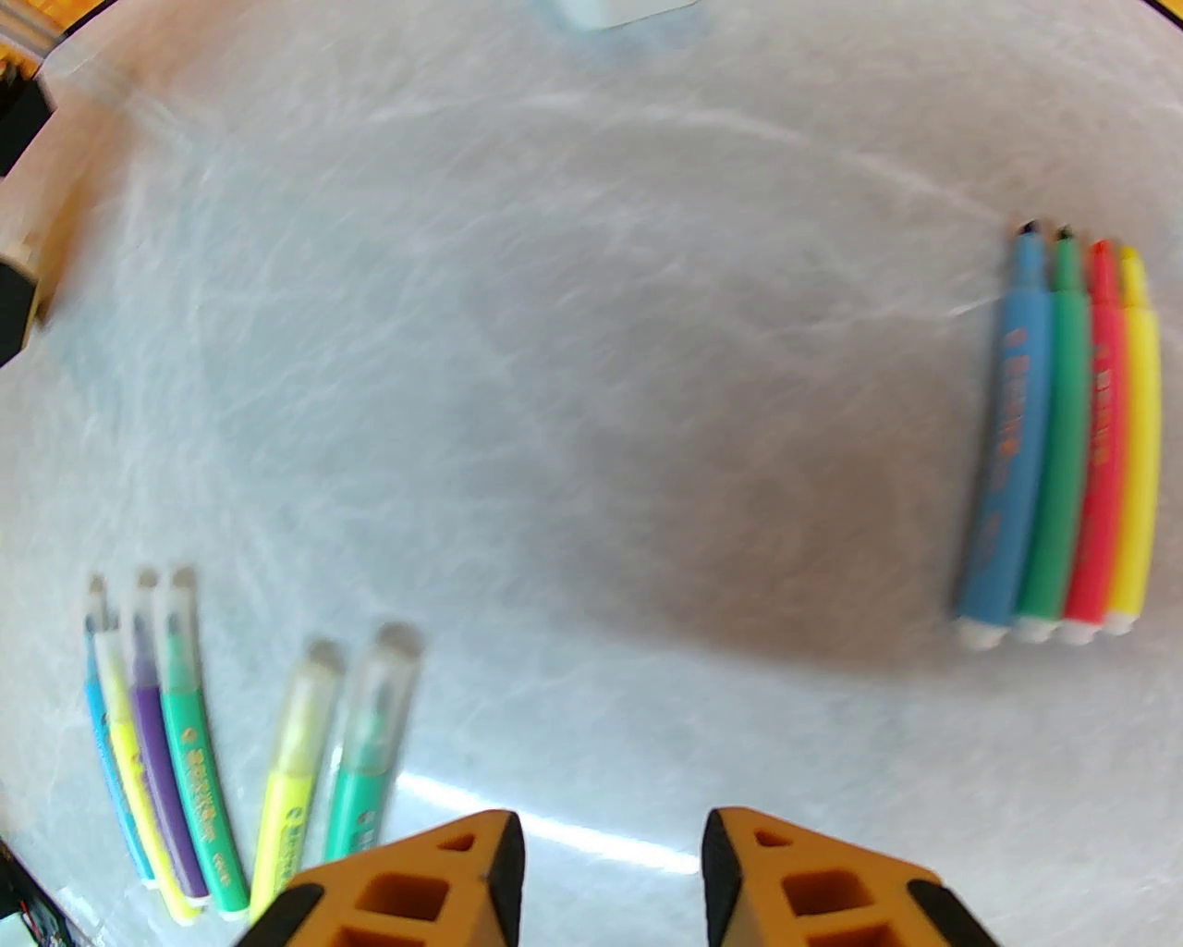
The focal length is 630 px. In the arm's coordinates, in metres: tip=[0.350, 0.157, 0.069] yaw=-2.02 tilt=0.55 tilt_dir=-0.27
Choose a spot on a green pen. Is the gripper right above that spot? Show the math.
Green pen: at (1066, 459)
Spot straight below the gripper: (635, 714)
Error right in the image ≈ 0.115 m
Error up in the image ≈ 0.062 m
Image right, in the arm's axes = (cos(yaw), sin(yaw)) = (cos(-2.02), sin(-2.02)) = (-0.434, -0.901)
Image up, in the arm's axes = (-sin(yaw), cos(yaw)) = (0.901, -0.434)
Move = error right × image right + error up × image up = 0.115 × (-0.434, -0.901) + 0.062 × (0.901, -0.434) = (0.006, -0.131) m
Goal = tip + move = (0.350, 0.157) + (0.006, -0.131) = (0.356, 0.026) m
Length of the move = √(0.006² + (-0.131)²) = 0.131 m
Lined up (within 0.02 m)? 0.131 ≥ 0.02, so no
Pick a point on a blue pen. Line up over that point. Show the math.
Blue pen: at (995, 560)
Spot straight below the gripper: (635, 714)
Error right in the image ≈ 0.091 m
Error up in the image ≈ 0.037 m
Image right, in the arm's axes = (cos(yaw), sin(yaw)) = (cos(-2.02), sin(-2.02)) = (-0.434, -0.901)
Image up, in the arm's axes = (-sin(yaw), cos(yaw)) = (0.901, -0.434)
Move = error right × image right + error up × image up = 0.091 × (-0.434, -0.901) + 0.037 × (0.901, -0.434) = (-0.006, -0.098) m
Goal = tip + move = (0.350, 0.157) + (-0.006, -0.098) = (0.344, 0.059) m
Length of the move = √((-0.006)² + (-0.098)²) = 0.098 m
Already lined up (within 0.02 m)? 0.098 ≥ 0.02, so no
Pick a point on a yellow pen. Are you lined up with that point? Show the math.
Yellow pen: at (314, 685)
Spot straight below the gripper: (635, 714)
Error right in the image ≈ -0.095 m
Error up in the image ≈ 0.002 m
Image right, in the arm's axes = (cos(yaw), sin(yaw)) = (cos(-2.02), sin(-2.02)) = (-0.434, -0.901)
Image up, in the arm's axes = (-sin(yaw), cos(yaw)) = (0.901, -0.434)
Move = error right × image right + error up × image up = -0.095 × (-0.434, -0.901) + 0.002 × (0.901, -0.434) = (0.043, 0.085) m
Goal = tip + move = (0.350, 0.157) + (0.043, 0.085) = (0.393, 0.242) m
Length of the move = √(0.043² + 0.085²) = 0.095 m
Lined up (within 0.02 m)? 0.095 ≥ 0.02, so no
